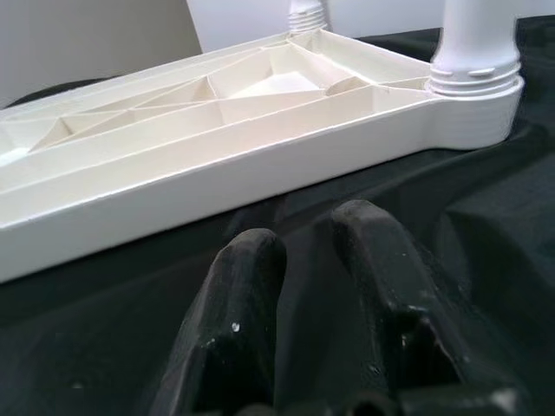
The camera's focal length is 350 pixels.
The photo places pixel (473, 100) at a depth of 184 millimetres.
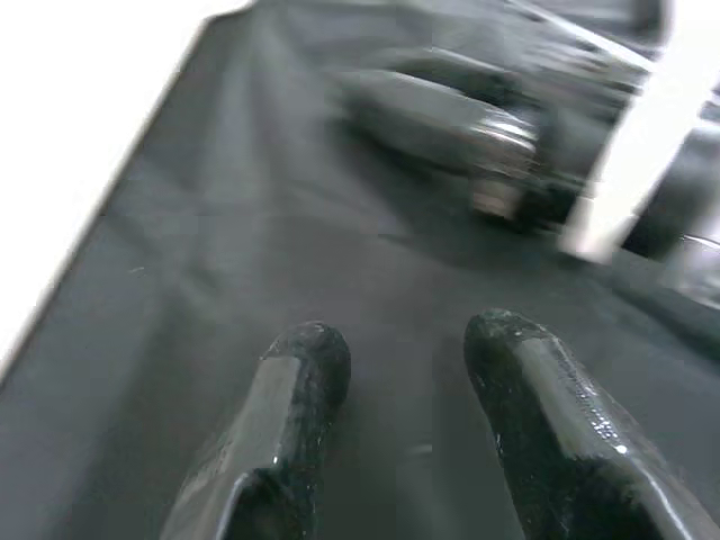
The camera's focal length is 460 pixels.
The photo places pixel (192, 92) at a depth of 176 millimetres.
